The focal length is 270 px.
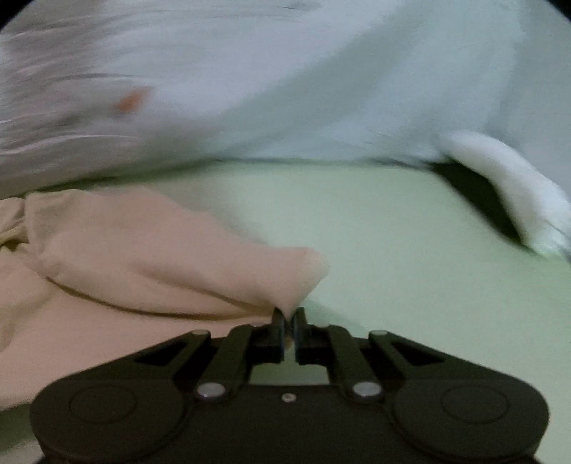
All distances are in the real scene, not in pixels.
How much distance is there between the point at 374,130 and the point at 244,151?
23.5cm

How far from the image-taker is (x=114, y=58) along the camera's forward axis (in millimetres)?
247

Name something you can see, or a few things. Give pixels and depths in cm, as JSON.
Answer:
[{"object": "white quilt", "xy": [286, 89], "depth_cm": 34.6}]

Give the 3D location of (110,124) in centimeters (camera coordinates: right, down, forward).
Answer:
(-27.8, -19.0, 30.3)

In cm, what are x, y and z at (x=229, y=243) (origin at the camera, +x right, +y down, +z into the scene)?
(-4.1, -0.3, 17.0)

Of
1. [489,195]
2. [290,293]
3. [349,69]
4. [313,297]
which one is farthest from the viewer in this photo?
[489,195]

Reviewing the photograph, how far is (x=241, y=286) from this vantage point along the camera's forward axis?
0.15 m

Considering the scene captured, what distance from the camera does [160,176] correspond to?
0.40m

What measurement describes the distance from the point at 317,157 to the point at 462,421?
46.9 cm

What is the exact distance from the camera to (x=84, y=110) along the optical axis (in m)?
0.27

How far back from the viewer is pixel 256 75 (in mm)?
320

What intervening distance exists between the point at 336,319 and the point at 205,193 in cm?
26.0

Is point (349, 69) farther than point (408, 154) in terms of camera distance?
No

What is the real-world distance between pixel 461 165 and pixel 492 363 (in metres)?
0.44

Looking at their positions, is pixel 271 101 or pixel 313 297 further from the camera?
pixel 271 101

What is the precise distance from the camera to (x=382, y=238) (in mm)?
327

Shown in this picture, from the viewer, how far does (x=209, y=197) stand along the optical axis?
1.192 feet

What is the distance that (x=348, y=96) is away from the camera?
0.38 meters
